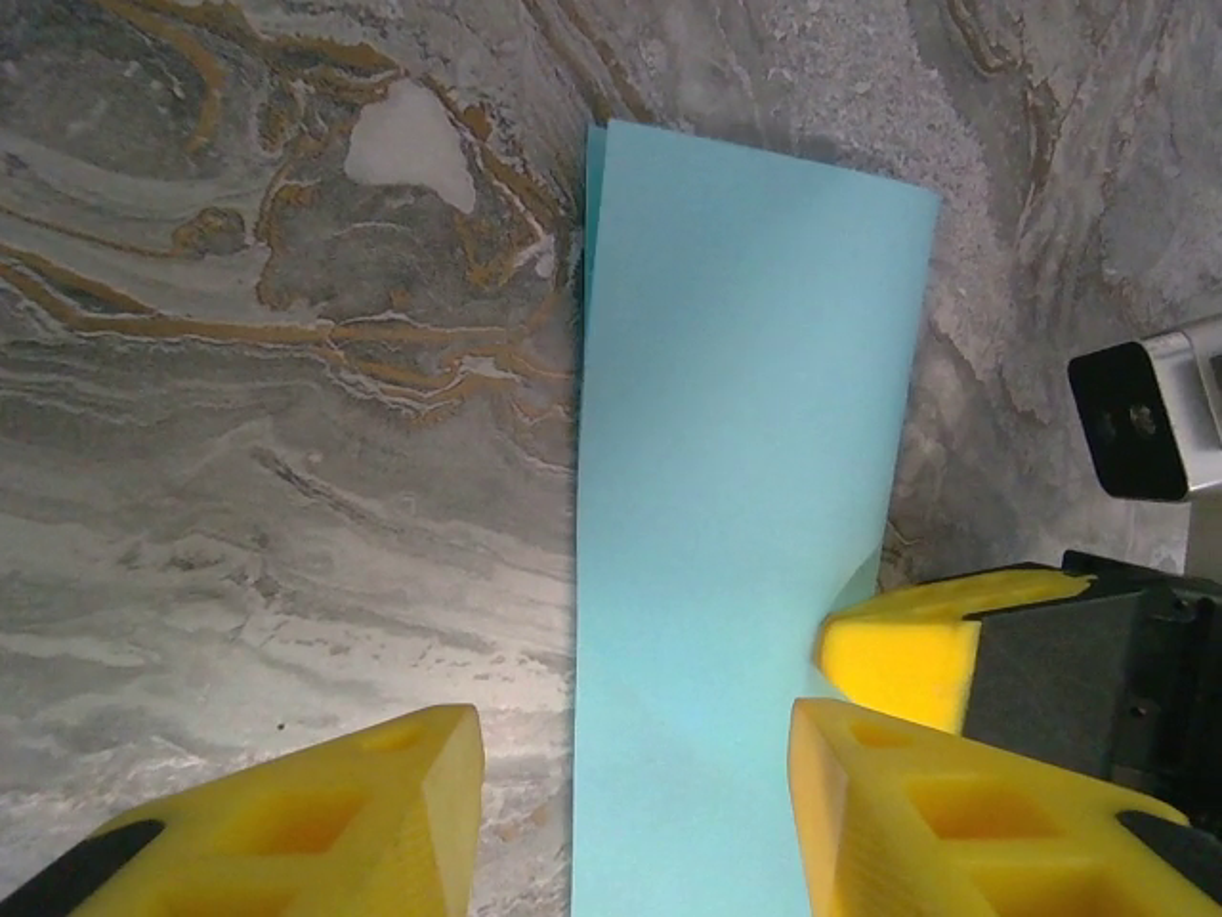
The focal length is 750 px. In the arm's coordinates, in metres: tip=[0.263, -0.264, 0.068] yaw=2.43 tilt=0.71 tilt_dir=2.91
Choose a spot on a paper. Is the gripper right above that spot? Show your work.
Paper: pixel (757, 285)
Where the gripper would land: (452, 621)
Error right in the picture: about 0.073 m
Error up in the picture: about 0.063 m
Picture right, in the arm's axes = (cos(yaw), sin(yaw)) = (cos(2.43), sin(2.43)) = (-0.757, 0.653)
Picture up, in the arm's axes = (-sin(yaw), cos(yaw)) = (-0.653, -0.757)
Move = error right * picture right + error up * picture up = 0.073 * (-0.757, 0.653) + 0.063 * (-0.653, -0.757) = (-0.096, 0.000) m
New position = tip + move = (0.263, -0.264) + (-0.096, 0.000) = (0.167, -0.264) m
Distance to move = sqrt((-0.096)^2 + 0.000^2) = 0.096 m
Lined up (within 0.02 m)? 0.096 >= 0.02, so no
